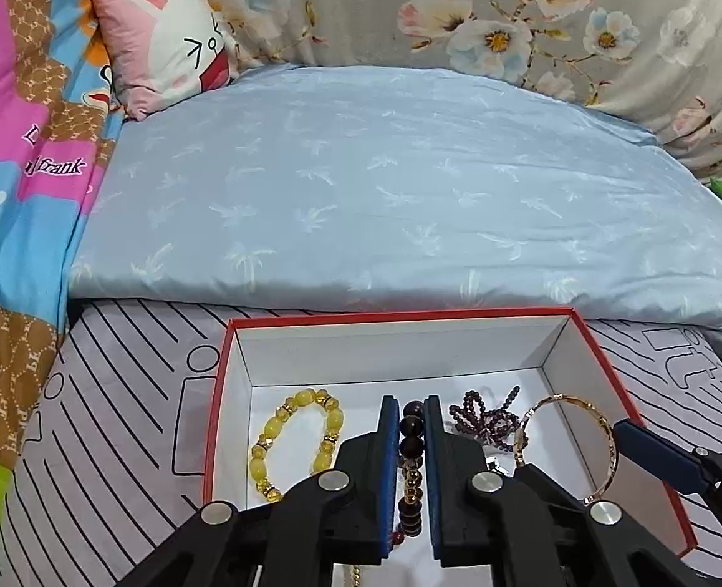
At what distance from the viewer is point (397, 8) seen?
0.744 m

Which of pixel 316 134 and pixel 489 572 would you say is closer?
pixel 489 572

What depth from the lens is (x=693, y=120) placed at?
71.0 centimetres

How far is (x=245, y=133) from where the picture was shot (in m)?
0.519

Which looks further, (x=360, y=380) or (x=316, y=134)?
(x=316, y=134)

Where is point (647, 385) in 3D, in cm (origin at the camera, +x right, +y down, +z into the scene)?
(24.4, 7.9, 25.5)

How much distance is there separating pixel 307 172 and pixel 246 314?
0.200 metres

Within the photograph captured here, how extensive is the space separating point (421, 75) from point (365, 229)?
71.1 cm

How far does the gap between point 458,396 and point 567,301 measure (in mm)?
134

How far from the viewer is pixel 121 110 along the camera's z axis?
1.834 feet

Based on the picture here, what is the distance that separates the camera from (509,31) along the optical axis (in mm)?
756

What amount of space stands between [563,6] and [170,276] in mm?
1030

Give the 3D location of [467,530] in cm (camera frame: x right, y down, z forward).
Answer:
(2.0, 4.7, 6.4)

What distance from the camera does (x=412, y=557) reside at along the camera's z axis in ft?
0.561

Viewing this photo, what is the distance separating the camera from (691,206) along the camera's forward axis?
1.832ft

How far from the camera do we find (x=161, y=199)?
36.6cm
